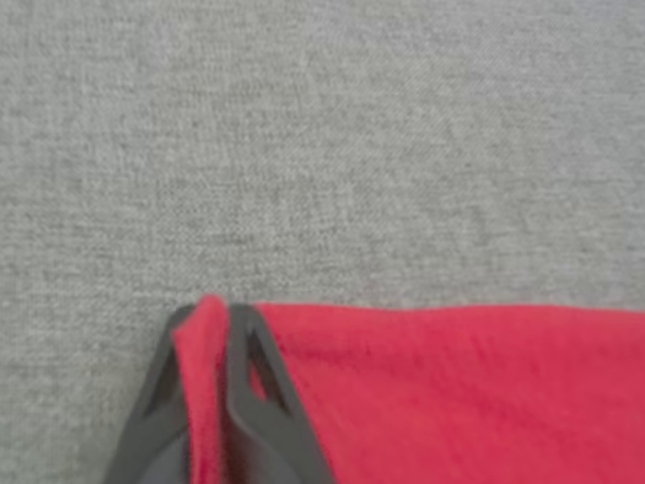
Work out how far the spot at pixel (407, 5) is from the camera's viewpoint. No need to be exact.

The spot at pixel (407, 5) sits about 16 centimetres away.

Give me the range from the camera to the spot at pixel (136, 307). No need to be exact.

Estimated at 9 centimetres.

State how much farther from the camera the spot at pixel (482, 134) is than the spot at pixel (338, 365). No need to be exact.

Around 4 centimetres, I think.

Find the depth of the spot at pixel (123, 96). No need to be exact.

I'd estimate 12 centimetres.

